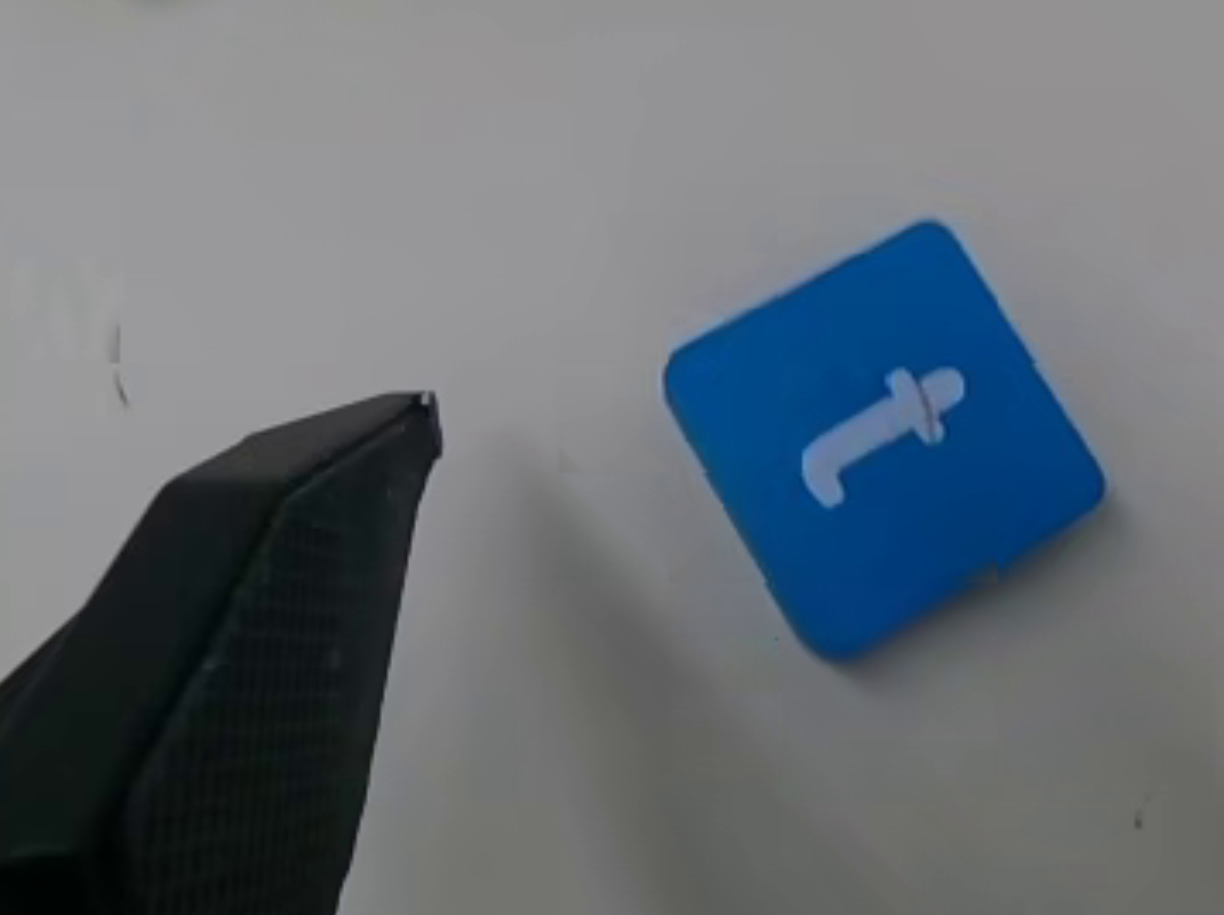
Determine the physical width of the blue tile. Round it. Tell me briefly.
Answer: It measures about 1 inch.
